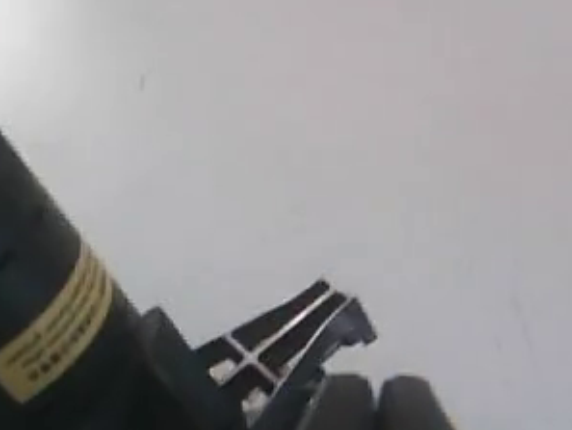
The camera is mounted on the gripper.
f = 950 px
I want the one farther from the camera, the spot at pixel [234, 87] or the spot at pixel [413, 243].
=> The spot at pixel [234, 87] is the farther one.
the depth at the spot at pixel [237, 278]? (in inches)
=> Looks like 17.8 inches.
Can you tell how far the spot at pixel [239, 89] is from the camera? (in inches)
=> Somewhere near 21.6 inches.
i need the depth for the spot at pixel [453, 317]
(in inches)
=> 16.8 inches.
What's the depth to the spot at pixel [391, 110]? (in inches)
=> It's 20.7 inches away.
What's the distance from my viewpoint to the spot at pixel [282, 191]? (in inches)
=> I'd say 19.3 inches.
